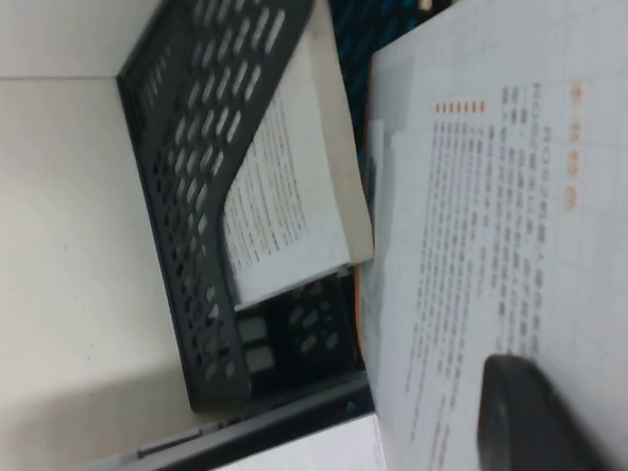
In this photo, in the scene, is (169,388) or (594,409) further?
(169,388)

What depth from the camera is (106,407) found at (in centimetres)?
44.4

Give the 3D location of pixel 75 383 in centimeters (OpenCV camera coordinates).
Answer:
(-16.2, 10.1, 44.0)

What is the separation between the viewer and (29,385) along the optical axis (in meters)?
0.428

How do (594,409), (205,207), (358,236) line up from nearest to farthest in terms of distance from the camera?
1. (594,409)
2. (358,236)
3. (205,207)

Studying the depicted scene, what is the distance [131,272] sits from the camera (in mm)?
478

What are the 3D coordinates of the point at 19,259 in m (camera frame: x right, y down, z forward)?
(-0.202, 0.017, 0.443)

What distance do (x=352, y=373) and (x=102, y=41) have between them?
0.971 ft

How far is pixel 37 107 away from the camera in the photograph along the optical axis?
1.564 feet

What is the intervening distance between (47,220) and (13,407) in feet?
0.423

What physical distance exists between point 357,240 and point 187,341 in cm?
22.0

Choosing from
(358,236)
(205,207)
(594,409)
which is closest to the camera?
(594,409)

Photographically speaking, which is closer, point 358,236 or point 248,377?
point 358,236

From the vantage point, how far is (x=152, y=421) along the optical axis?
0.453m

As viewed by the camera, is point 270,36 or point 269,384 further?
point 269,384

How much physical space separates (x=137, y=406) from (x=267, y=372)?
94 mm

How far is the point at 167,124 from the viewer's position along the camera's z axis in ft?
1.390

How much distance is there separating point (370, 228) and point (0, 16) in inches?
10.91

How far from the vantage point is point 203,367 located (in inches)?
17.13

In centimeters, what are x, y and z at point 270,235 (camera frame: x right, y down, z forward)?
(-2.2, 0.0, 32.9)

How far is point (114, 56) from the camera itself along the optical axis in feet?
1.550

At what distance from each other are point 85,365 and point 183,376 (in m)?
0.069

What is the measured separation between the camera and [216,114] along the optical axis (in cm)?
35.9
